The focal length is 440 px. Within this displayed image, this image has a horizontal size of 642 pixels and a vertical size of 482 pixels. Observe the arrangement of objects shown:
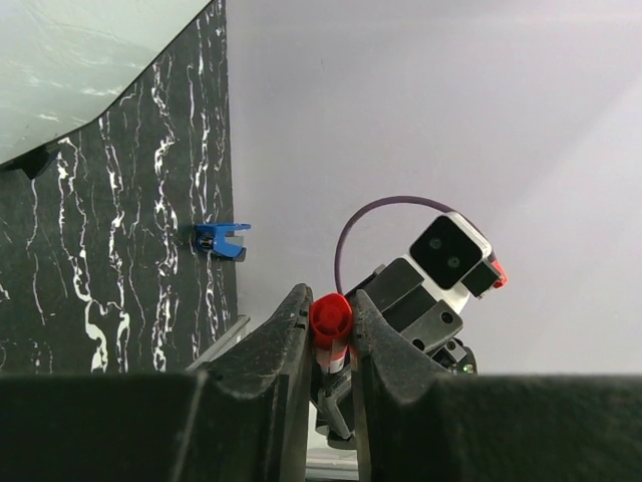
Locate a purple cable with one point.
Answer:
[391,200]

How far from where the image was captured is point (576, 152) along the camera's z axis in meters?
0.686

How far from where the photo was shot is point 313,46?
0.724m

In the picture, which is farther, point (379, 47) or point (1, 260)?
point (379, 47)

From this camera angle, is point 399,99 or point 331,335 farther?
point 399,99

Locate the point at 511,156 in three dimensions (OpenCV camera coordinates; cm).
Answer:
(31.5, -14.0, 70.4)

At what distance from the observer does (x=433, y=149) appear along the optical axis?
72.1 centimetres

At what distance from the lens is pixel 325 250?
0.764 metres

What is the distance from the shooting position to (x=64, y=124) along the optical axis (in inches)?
11.06

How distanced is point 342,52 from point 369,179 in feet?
0.700

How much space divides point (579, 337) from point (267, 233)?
0.567 meters

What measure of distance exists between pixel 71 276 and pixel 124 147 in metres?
0.143

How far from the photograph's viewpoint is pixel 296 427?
0.081 metres

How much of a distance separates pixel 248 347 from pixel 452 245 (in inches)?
8.95

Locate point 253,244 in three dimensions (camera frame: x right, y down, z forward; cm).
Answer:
(-11.9, 0.6, 77.8)

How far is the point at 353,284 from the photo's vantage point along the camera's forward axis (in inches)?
30.26

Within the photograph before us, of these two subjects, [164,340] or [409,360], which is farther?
[164,340]

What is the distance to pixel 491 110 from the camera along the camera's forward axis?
2.302 feet
